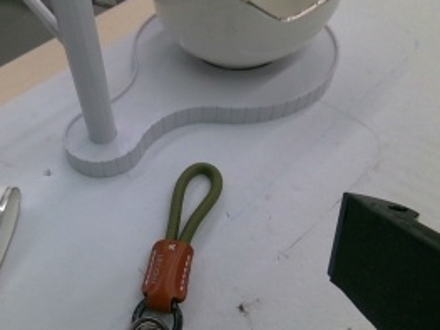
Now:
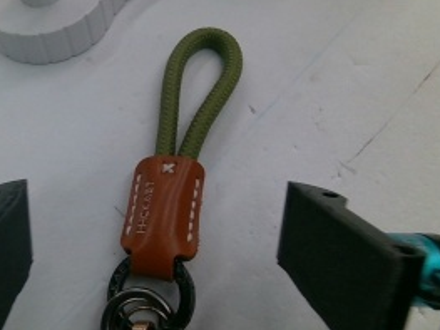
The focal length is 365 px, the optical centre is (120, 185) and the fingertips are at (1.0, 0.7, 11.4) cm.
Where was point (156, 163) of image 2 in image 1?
[165, 243]
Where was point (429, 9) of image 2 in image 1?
[343, 158]
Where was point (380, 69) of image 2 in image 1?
[310, 194]
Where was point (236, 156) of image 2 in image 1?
[215, 243]
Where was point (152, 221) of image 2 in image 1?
[161, 277]
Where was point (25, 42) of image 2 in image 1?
[91, 165]
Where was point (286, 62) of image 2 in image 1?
[251, 186]
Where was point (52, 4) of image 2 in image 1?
[109, 142]
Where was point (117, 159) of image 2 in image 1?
[142, 240]
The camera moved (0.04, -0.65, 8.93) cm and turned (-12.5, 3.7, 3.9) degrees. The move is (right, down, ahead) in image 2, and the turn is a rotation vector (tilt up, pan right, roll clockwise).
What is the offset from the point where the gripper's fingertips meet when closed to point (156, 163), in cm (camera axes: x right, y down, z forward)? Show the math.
Match in image 1: (165, 243)
Lens distortion: small
Corrected for the turn = (165, 243) rotated by (12.5, -3.7, -3.9) degrees = (142, 160)
Disparity in x = 142 - 156 = -14 px
Pixels from centre = 142 - 120 = 22 px
Depth = (focal length × move right - pixels from centre × move ahead) / disparity = (365 × 0.04 - 22 × 8.93) / (-14) = (14.6 - 196.46) / (-14) = -181.86 / (-14) = 13.0 cm
Right of the camera = (x - centre x) × depth / focal length = (156 - 120) × 13.0 / 365 = 1.3 cm
Down from the camera = (y - centre y) × depth / focal length = (163 - 185) × 13.0 / 365 = -0.8 cm
Offset = (right, down, depth) - fingertips = (1.3, -0.8, 13.0) - (1.0, 0.7, 11.4) = (0.3, -1.5, 1.6) cm
Between the fingers? no
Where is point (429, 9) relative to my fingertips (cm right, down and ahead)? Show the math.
Match in image 1: (343, 158)
Lens distortion: small
Corrected for the turn = (343, 158) rotated by (12.5, -3.7, -3.9) degrees = (316, 63)
Disparity in x = 316 - 429 = -113 px
Pixels from centre = 316 - 120 = 196 px
Depth = (focal length × move right - pixels from centre × move ahead) / disparity = (365 × 0.04 - 196 × 8.93) / (-113) = (14.6 - 1750.28) / (-113) = -1735.68 / (-113) = 15.4 cm
Right of the camera ≈ 13.2 cm
Down from the camera ≈ -7.5 cm
Offset = (right, down, depth) - fingertips = (13.2, -7.5, 15.4) - (1.0, 0.7, 11.4) = (12.2, -8.2, 4.0) cm
Between the fingers? no
